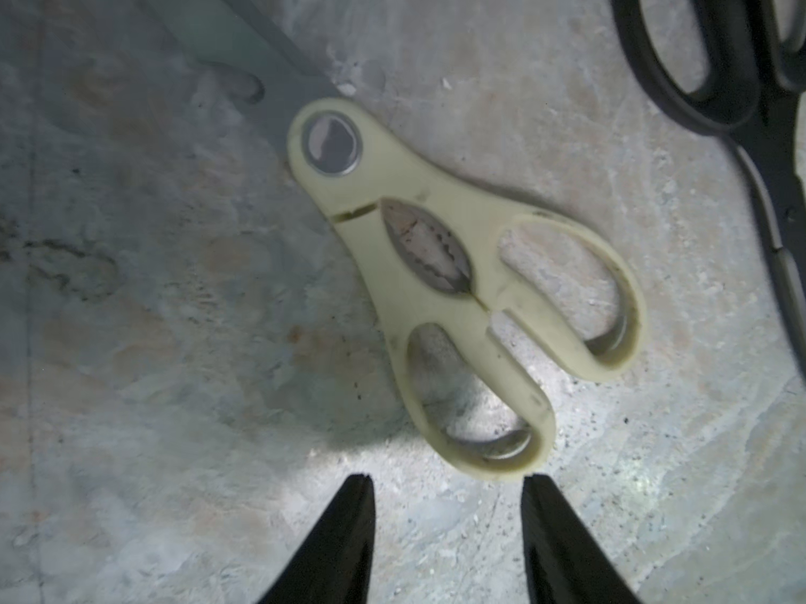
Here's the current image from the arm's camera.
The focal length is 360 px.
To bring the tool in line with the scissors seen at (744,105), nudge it right.
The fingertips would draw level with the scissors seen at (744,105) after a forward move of 0.066 m.
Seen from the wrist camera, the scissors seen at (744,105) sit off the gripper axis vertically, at 0.086 m up.
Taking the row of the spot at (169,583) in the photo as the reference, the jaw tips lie above it.
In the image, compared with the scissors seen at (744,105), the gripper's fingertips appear lower.
